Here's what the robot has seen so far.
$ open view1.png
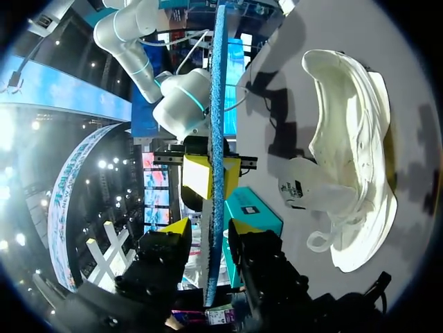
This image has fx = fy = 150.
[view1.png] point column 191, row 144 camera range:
0.6 ft
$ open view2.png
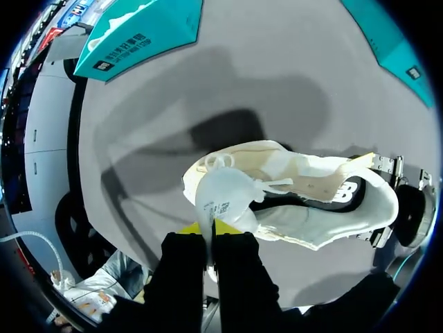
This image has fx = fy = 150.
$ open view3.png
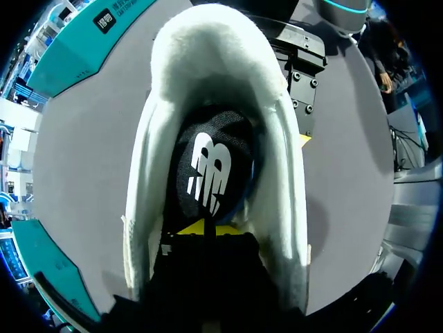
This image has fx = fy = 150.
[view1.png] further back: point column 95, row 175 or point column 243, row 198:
point column 95, row 175
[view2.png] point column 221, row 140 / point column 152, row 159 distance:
0.5 ft
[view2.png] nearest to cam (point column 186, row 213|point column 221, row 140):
point column 221, row 140
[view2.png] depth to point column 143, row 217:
1.0 ft
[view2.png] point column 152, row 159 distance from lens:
0.9 ft
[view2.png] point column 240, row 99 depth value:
0.7 ft
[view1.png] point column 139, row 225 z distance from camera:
20.0 ft
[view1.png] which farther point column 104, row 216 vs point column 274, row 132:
point column 104, row 216
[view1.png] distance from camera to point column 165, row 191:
20.2 ft
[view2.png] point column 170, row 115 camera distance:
0.8 ft
